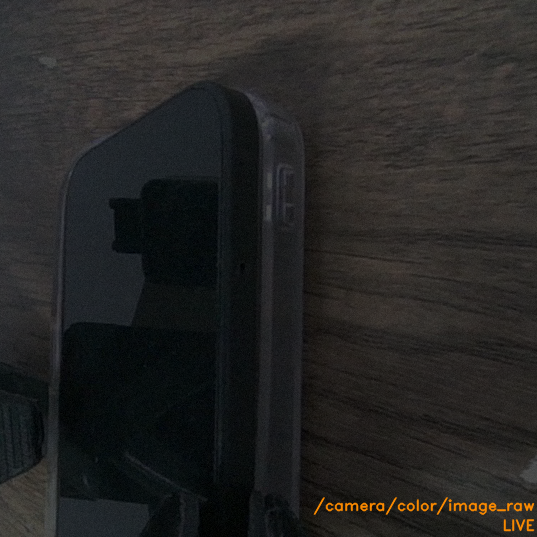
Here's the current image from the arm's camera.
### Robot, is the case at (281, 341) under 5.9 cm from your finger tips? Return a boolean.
true

